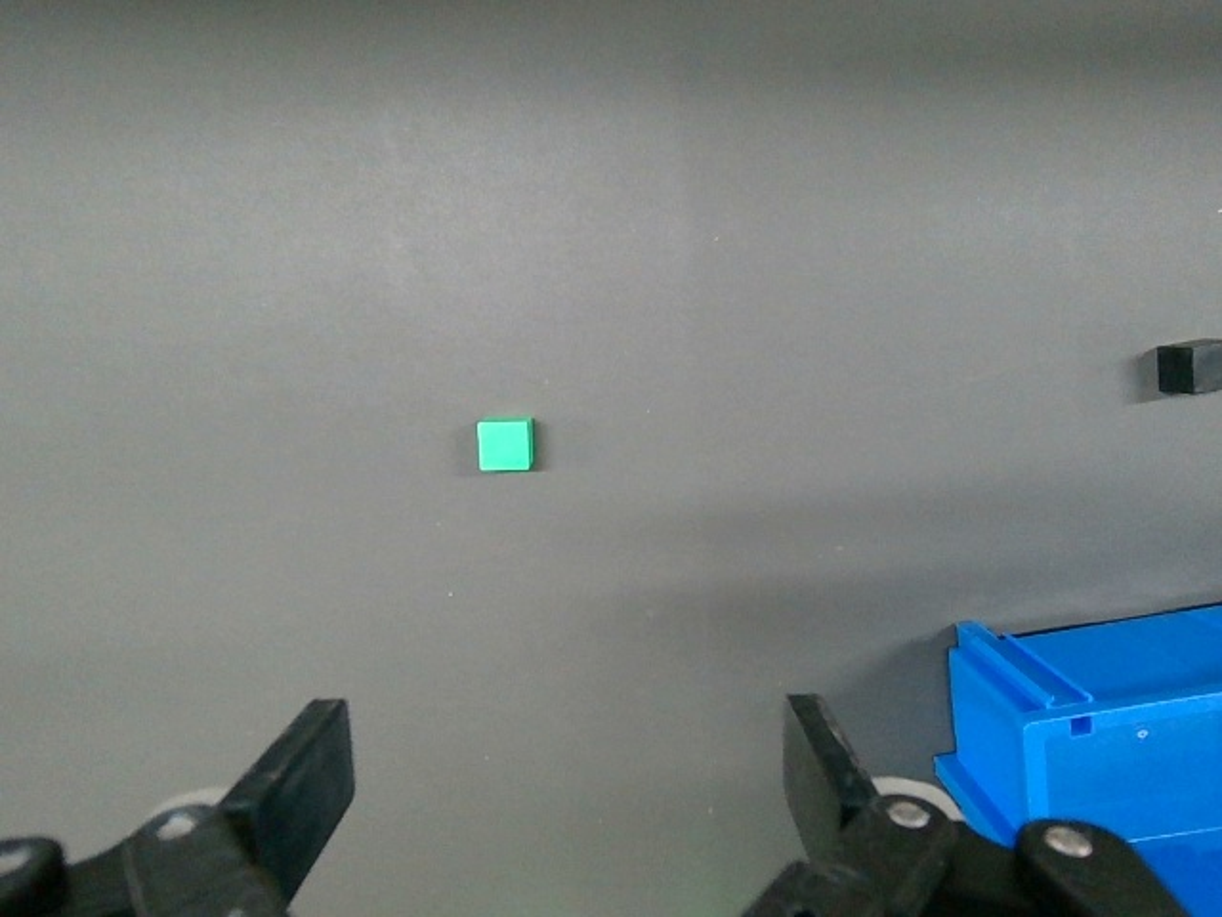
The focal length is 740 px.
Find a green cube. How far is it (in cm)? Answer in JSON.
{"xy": [503, 446], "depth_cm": 56.2}
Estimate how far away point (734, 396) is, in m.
0.566
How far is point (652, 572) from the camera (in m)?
0.587
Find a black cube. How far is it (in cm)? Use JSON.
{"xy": [1186, 369], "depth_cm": 55.1}
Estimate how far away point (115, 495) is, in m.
0.570
